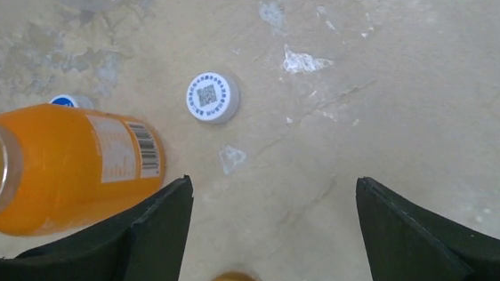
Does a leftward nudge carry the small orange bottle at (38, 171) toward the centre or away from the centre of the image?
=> away from the centre
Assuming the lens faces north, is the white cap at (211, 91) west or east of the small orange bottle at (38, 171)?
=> east
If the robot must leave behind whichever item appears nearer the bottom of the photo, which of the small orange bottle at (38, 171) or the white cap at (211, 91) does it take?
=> the white cap
